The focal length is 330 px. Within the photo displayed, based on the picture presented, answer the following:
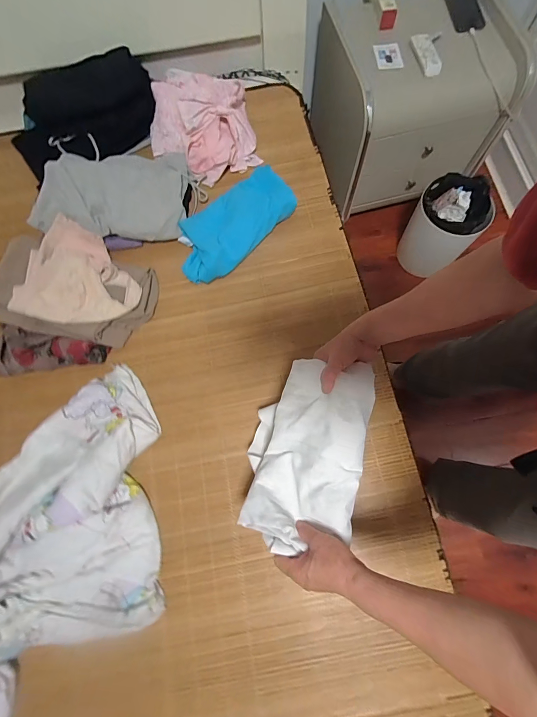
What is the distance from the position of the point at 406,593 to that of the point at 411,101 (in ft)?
3.730

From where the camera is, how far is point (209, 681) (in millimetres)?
554

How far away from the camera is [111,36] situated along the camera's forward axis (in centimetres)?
87.9

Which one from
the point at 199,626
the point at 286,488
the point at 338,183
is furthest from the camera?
the point at 338,183

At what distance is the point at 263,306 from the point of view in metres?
0.740

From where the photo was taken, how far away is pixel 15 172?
0.856 meters

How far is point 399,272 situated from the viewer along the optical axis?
46.25 inches

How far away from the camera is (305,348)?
722mm

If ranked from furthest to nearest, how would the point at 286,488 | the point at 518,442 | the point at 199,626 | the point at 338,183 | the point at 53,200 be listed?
the point at 338,183
the point at 518,442
the point at 53,200
the point at 199,626
the point at 286,488

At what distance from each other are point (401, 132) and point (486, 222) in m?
0.365

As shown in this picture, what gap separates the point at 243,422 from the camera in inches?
26.82

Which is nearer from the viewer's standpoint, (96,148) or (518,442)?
(96,148)

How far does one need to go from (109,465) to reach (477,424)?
41.19 inches

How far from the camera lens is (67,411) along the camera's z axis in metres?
0.674

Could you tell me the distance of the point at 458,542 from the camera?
3.093ft

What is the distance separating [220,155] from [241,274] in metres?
0.319

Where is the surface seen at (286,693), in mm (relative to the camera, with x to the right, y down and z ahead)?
(31, 559, 545)

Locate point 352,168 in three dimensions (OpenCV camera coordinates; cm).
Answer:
(27.6, -62.0, 106.9)

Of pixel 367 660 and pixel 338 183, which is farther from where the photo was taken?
pixel 338 183

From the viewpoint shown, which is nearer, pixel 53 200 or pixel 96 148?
pixel 53 200

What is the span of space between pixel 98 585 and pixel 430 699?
583 mm

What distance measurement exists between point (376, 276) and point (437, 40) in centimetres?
63.4

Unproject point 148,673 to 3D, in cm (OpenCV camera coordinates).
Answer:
(-20.6, 54.1, 56.2)
